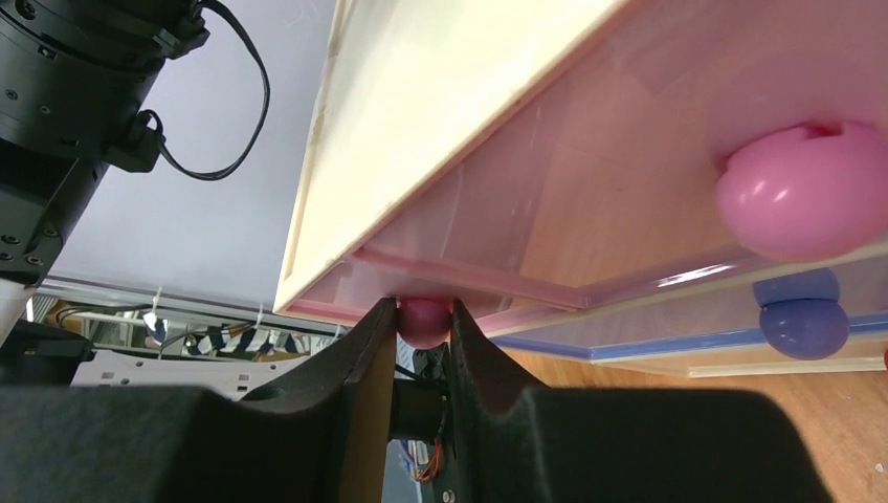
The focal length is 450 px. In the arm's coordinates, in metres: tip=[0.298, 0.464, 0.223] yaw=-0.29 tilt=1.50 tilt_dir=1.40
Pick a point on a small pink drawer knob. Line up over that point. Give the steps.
Small pink drawer knob: pixel (424, 326)
Where the gripper would land: (421, 308)
Error right in the picture ≈ 0.011 m
Error up in the picture ≈ -0.011 m
Picture right, in the arm's axes = (cos(yaw), sin(yaw)) = (cos(-0.29), sin(-0.29)) = (0.958, -0.286)
Picture up, in the arm's axes = (-sin(yaw), cos(yaw)) = (0.286, 0.958)
Move = error right × picture right + error up × picture up = 0.011 × (0.958, -0.286) + (-0.011) × (0.286, 0.958) = (0.007, -0.014) m
Target = tip + move = (0.298, 0.464) + (0.007, -0.014) = (0.305, 0.450) m
Distance to move = √(0.007² + (-0.014)²) = 0.016 m
Lined up before the move (within 0.02 m)? 0.016 < 0.02, so yes
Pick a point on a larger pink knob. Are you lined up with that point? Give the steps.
Larger pink knob: pixel (800, 189)
Where the gripper would land: (421, 308)
Error right in the picture ≈ 0.105 m
Error up in the picture ≈ -0.022 m, after correcting for the viewing angle (in raw pixels, the point is above the landing spot)
Picture right, in the arm's axes = (cos(yaw), sin(yaw)) = (cos(-0.29), sin(-0.29)) = (0.958, -0.286)
Picture up, in the arm's axes = (-sin(yaw), cos(yaw)) = (0.286, 0.958)
Move = error right × picture right + error up × picture up = 0.105 × (0.958, -0.286) + (-0.022) × (0.286, 0.958) = (0.094, -0.051) m
Target = tip + move = (0.298, 0.464) + (0.094, -0.051) = (0.392, 0.413) m
Distance to move = √(0.094² + (-0.051)²) = 0.107 m
Lined up (within 0.02 m)? 0.107 ≥ 0.02, so no
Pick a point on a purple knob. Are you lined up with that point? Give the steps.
Purple knob: pixel (804, 326)
Where the gripper would land: (421, 308)
Error right in the picture ≈ 0.075 m
Error up in the picture ≈ -0.017 m
Picture right, in the arm's axes = (cos(yaw), sin(yaw)) = (cos(-0.29), sin(-0.29)) = (0.958, -0.286)
Picture up, in the arm's axes = (-sin(yaw), cos(yaw)) = (0.286, 0.958)
Move = error right × picture right + error up × picture up = 0.075 × (0.958, -0.286) + (-0.017) × (0.286, 0.958) = (0.067, -0.038) m
Target = tip + move = (0.298, 0.464) + (0.067, -0.038) = (0.365, 0.426) m
Distance to move = √(0.067² + (-0.038)²) = 0.077 m
Lined up (within 0.02 m)? 0.077 ≥ 0.02, so no
